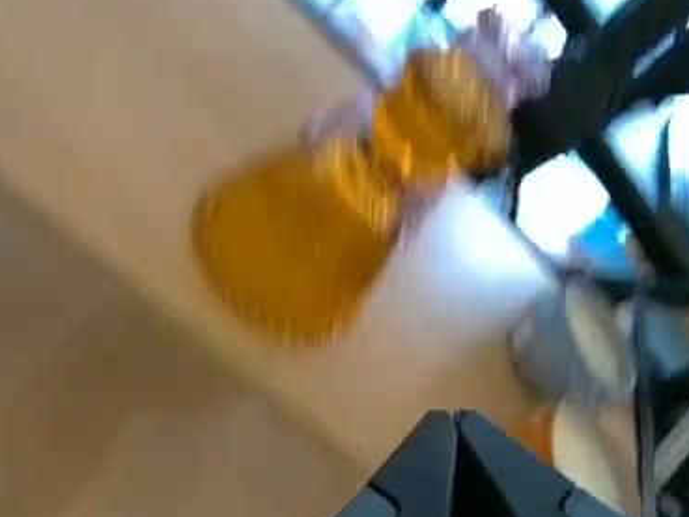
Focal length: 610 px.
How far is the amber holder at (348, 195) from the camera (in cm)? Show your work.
Physical size ≈ 10.9 cm
Edge pixels: (226, 307), (475, 58)
Apparent size = √((475 − 226)² + (307 − 58)²) = 352 px
Distance = focal length × physical size / apparent size = 610 × 10.9 / 352 = 18.9 cm
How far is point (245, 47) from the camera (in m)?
0.256
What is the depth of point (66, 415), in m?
0.284
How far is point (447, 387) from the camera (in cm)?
25.0
